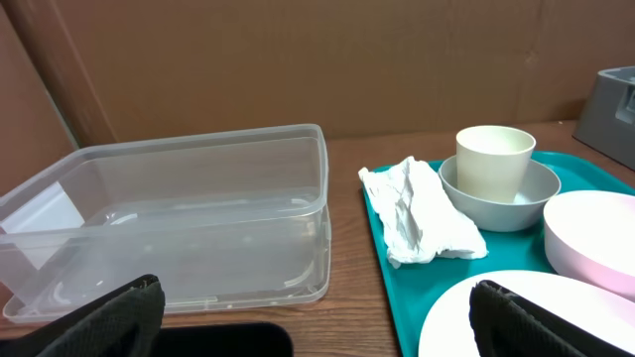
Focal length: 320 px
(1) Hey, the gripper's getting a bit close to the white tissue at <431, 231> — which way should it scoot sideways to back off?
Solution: Left.
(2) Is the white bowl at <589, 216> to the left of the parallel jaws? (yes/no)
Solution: No.
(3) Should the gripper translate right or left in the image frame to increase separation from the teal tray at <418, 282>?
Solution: Left.
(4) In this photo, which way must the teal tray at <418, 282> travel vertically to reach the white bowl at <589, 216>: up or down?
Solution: Up.
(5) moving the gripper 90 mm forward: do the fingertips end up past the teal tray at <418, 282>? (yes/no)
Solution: No.
